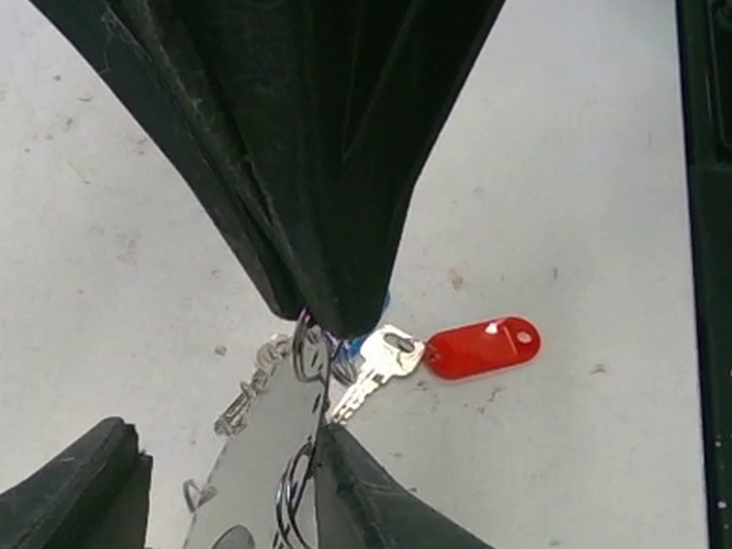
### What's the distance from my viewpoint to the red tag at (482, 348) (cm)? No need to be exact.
34cm

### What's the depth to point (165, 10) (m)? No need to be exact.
0.09m

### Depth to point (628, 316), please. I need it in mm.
356mm

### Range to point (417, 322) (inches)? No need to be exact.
14in

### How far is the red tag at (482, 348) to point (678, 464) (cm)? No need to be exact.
8cm

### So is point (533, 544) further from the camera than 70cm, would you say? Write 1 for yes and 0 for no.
0

